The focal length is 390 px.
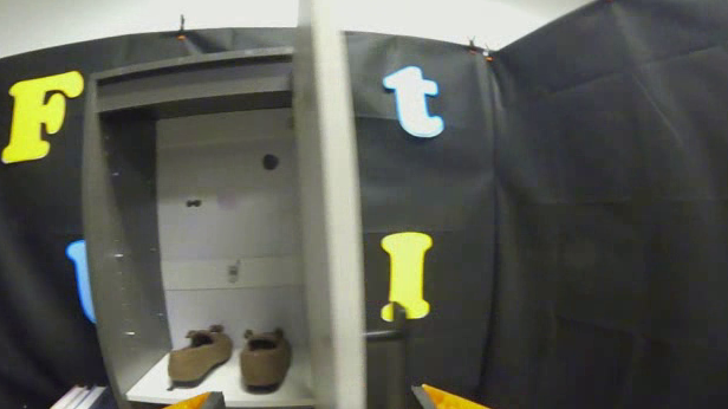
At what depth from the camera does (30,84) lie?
81.0 cm

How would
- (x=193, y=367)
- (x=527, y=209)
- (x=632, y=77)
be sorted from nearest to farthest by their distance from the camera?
(x=193, y=367), (x=632, y=77), (x=527, y=209)

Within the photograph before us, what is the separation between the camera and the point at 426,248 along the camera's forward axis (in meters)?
1.075

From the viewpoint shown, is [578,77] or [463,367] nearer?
[578,77]

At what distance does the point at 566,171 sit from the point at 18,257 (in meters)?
1.529

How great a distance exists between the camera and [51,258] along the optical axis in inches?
31.31

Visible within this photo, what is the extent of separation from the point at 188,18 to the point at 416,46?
0.734 meters

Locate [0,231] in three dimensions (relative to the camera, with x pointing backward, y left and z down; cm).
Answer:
(-73.9, 102.5, 6.3)

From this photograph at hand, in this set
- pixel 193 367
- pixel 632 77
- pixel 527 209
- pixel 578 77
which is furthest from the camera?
pixel 527 209

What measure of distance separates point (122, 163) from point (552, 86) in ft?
3.522

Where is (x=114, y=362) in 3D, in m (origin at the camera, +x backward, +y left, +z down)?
(-0.475, 0.394, 0.286)

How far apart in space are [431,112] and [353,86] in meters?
0.245

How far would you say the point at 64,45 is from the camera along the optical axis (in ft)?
2.822

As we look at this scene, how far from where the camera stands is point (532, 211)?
1.026 m

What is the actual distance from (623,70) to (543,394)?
0.979 metres

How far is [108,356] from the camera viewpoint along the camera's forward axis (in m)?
0.464

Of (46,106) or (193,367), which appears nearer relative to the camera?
(193,367)

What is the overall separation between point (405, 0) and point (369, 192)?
32.55 inches

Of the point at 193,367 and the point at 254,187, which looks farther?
the point at 254,187

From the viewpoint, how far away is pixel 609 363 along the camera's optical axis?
2.335ft

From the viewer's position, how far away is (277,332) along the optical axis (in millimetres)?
746

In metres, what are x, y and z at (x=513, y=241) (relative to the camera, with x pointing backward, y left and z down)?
(-1.081, -0.443, 0.118)

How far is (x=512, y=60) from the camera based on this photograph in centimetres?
110.3
